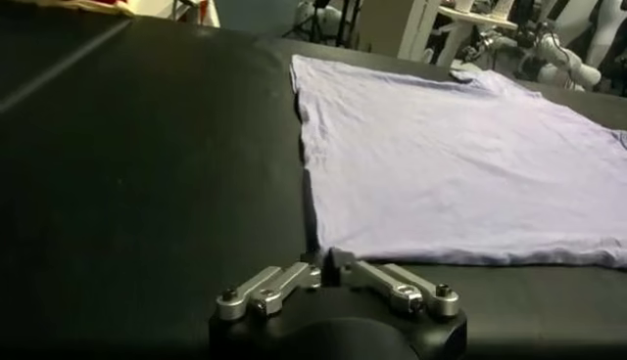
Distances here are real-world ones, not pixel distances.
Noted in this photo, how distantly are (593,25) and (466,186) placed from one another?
81.37 inches

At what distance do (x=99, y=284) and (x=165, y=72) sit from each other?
0.317 meters

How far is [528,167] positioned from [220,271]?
1.259 ft

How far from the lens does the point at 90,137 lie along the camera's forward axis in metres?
0.293

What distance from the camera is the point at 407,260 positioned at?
264mm

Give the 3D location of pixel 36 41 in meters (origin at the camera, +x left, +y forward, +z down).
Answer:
(0.368, 0.423, -0.185)

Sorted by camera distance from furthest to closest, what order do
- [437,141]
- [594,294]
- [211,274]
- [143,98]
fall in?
[437,141], [143,98], [594,294], [211,274]

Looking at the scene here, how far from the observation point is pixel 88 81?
0.369 m

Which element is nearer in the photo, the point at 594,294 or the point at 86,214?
the point at 86,214

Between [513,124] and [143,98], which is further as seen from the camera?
[513,124]

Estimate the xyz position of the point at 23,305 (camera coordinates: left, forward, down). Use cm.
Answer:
(15.8, 17.3, 6.8)

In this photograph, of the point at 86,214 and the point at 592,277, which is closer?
the point at 86,214

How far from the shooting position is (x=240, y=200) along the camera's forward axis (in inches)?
10.53

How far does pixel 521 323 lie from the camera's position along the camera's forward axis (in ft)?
0.731

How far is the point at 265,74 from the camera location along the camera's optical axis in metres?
0.477

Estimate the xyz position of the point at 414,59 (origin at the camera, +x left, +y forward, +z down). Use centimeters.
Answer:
(-43.1, 136.8, -52.1)

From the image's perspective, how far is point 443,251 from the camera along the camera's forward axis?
254mm

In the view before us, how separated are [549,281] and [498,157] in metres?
0.185

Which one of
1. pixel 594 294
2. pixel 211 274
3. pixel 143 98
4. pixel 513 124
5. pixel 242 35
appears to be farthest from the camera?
pixel 242 35

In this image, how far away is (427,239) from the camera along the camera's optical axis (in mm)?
266

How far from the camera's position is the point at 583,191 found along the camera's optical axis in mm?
378

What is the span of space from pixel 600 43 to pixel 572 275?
204.4 cm

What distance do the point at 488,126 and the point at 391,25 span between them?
1143 mm
